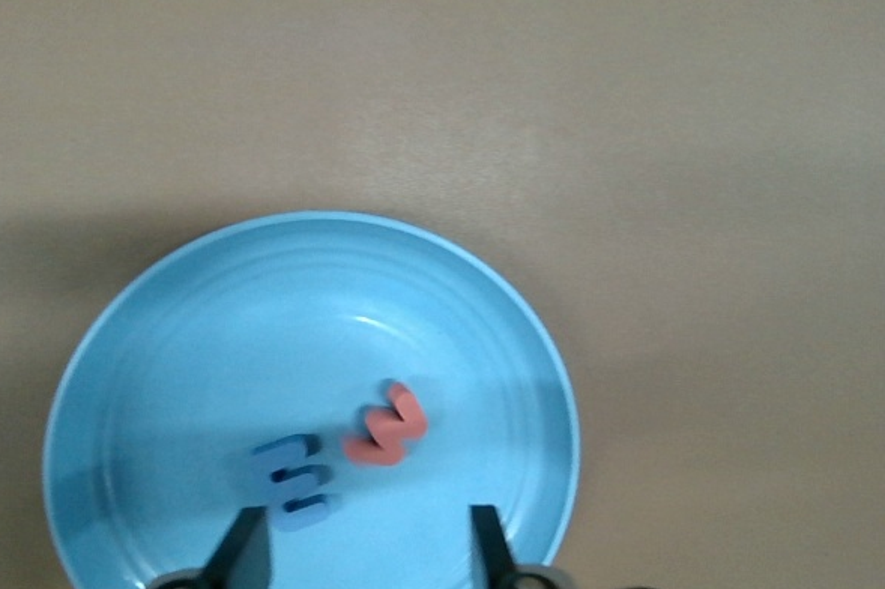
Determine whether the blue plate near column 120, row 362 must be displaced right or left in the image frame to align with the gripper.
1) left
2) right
2) right
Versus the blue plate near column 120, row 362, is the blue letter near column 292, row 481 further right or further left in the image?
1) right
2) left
1) right
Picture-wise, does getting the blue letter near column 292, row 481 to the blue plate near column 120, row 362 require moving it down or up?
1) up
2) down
1) up
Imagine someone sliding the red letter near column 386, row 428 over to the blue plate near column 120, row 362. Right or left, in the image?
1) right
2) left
2) left
